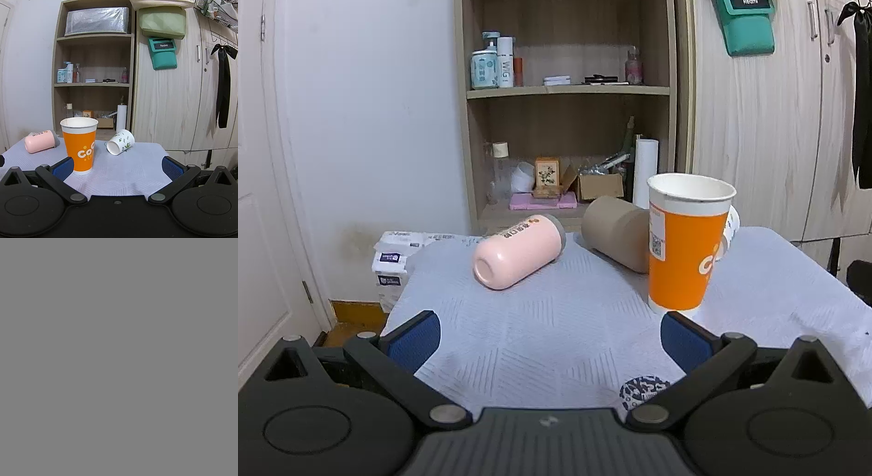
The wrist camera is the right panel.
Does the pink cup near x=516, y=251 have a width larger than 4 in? No.
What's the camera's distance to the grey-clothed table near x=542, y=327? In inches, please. That's 13.0 in.
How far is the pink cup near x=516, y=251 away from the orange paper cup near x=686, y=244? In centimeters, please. It's about 18.3 cm.
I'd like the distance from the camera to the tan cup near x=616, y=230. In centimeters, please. The camera is 41.4 cm from the tan cup near x=616, y=230.
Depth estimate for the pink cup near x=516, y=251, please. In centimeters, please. Maybe 38.3 cm.
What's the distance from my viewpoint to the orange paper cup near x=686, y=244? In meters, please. The camera is 0.293 m from the orange paper cup near x=686, y=244.
